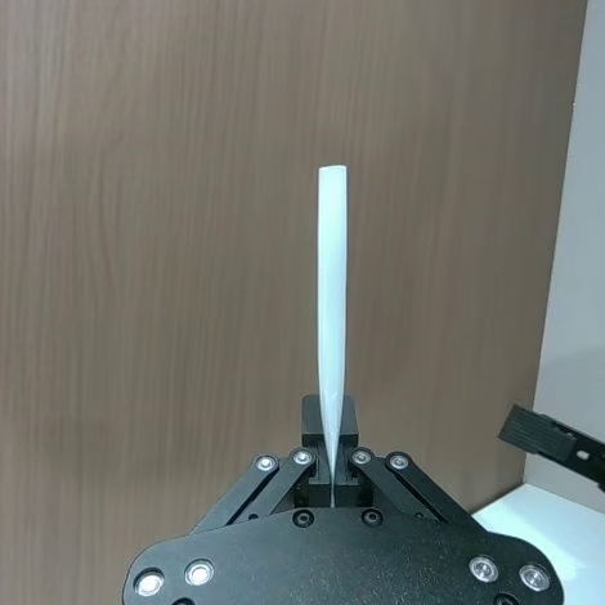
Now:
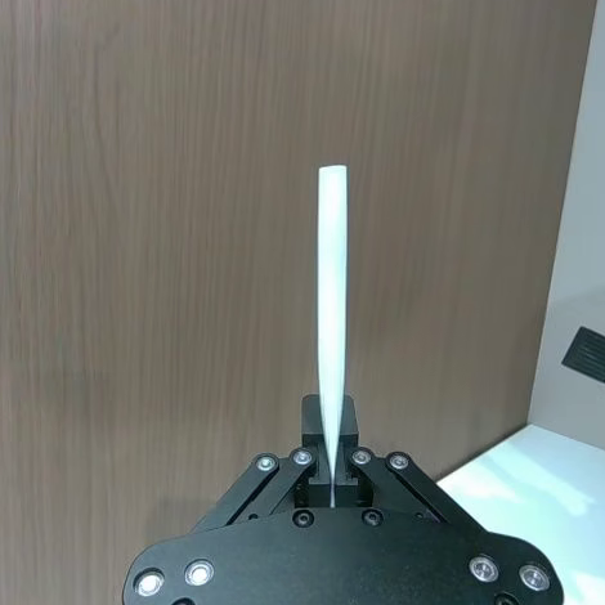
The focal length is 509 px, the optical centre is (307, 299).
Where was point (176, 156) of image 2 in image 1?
[170, 239]
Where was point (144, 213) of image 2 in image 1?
[140, 289]
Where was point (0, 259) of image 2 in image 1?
[10, 332]
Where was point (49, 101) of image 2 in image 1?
[60, 198]
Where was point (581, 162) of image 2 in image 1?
[567, 228]
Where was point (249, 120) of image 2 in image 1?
[237, 205]
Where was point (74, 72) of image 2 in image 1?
[82, 174]
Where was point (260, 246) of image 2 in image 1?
[246, 316]
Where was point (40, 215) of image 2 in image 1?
[47, 294]
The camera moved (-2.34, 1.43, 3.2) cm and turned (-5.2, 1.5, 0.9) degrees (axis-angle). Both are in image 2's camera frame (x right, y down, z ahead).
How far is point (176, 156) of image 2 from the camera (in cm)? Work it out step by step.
Same point in image 1: (170, 239)
Lens distortion: small
Without the rotation = (170, 239) rotated by (5.2, -1.5, -0.9) degrees = (152, 193)
Disparity in y = 193 - 156 = 37 px
Pixels from centre = 193 - 299 = -106 px
Depth = (focal length * move down - pixels from centre * move ahead) / disparity = (509 * 1.43 - (-106) * 3.2) / 37 = (727.87 - (-339.2)) / 37 = 1067.07 / 37 = 28.8 cm
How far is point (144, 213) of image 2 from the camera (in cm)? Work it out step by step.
Same point in image 1: (140, 289)
Lens distortion: small
Without the rotation = (140, 289) rotated by (5.2, -1.5, -0.9) degrees = (124, 245)
Disparity in y = 245 - 213 = 32 px
Pixels from centre = 245 - 299 = -54 px
Depth = (focal length * move down - pixels from centre * move ahead) / disparity = (509 * 1.43 - (-54) * 3.2) / 32 = (727.87 - (-172.8)) / 32 = 900.67 / 32 = 28.1 cm
